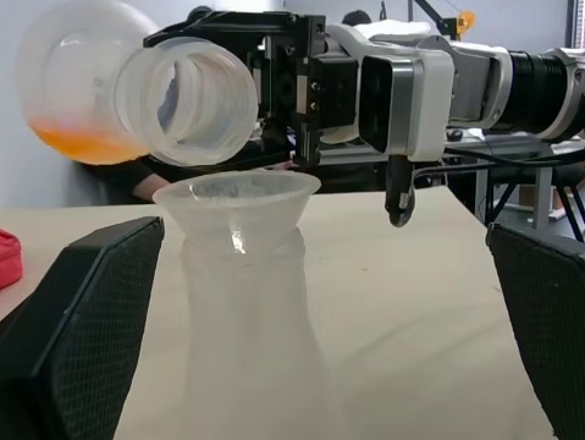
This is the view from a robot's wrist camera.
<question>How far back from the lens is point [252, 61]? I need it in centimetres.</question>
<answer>22.3 cm.</answer>
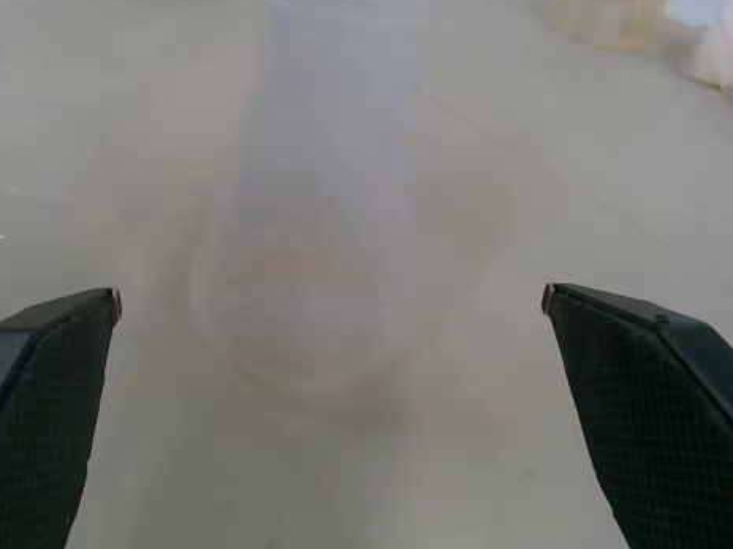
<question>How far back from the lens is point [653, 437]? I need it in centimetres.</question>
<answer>7.7 cm.</answer>
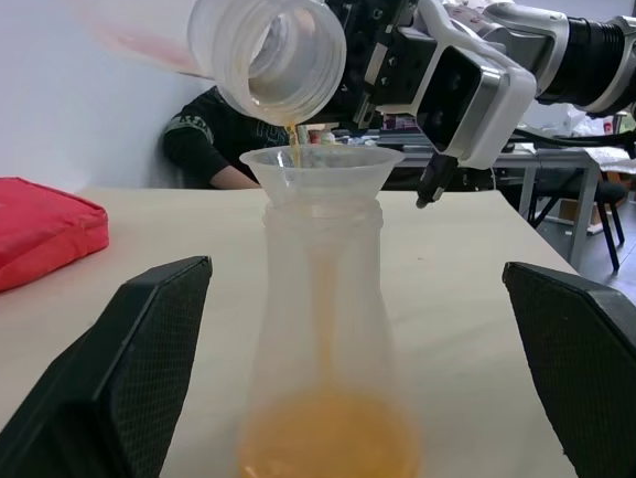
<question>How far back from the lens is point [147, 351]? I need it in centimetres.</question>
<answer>6.6 cm.</answer>
